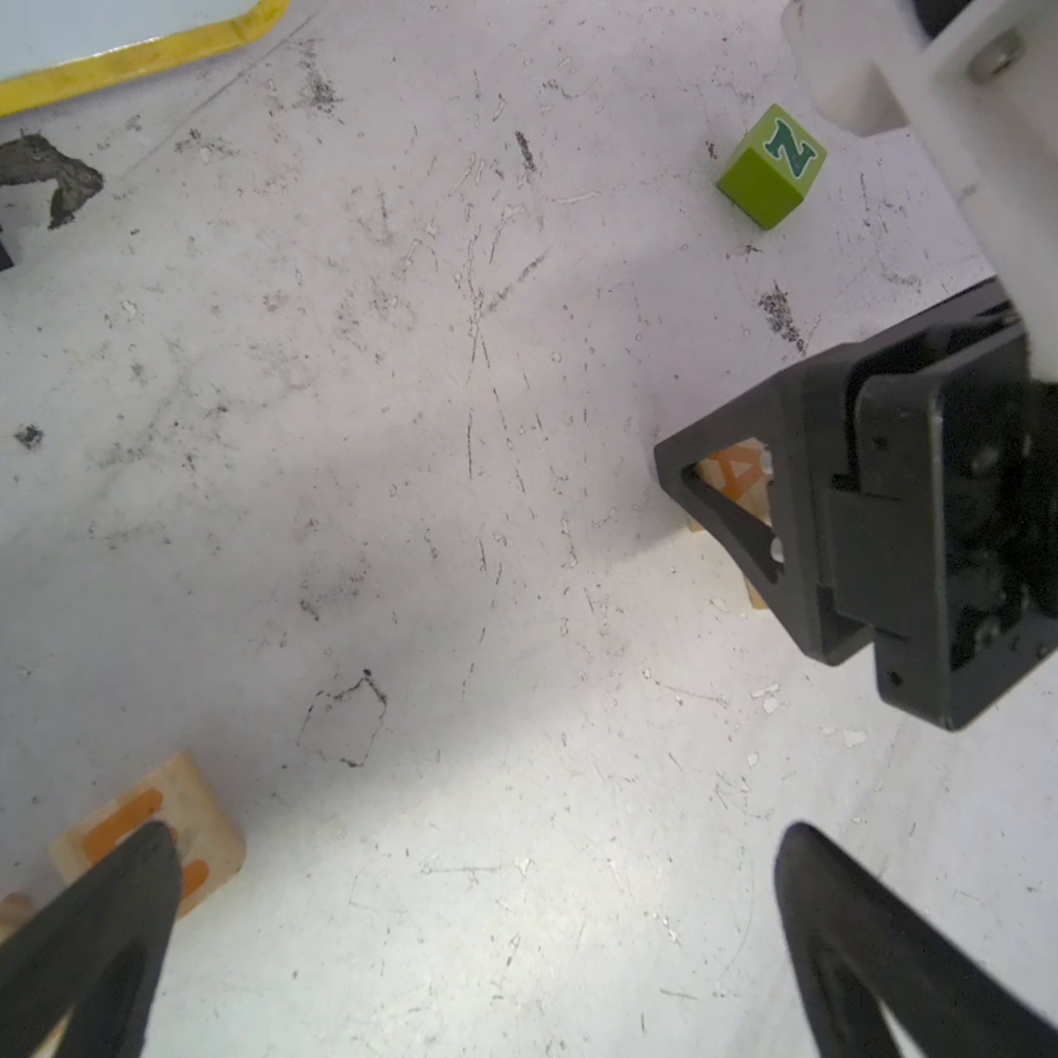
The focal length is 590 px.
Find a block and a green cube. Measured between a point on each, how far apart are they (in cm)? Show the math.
Block: at (173, 799), depth ≈ 13.8 cm
Green cube: at (766, 182), depth ≈ 23.1 cm
Difference across the image ≈ 25.9 cm
Depth difference = 23.1 - 13.8 = 9.3 cm
Total distance = sqrt(difference across the image^2 + depth difference^2) = sqrt(25.9^2 + 9.3^2) = 27.5 cm
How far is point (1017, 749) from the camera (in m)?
0.23
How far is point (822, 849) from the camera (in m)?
0.09
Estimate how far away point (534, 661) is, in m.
0.18
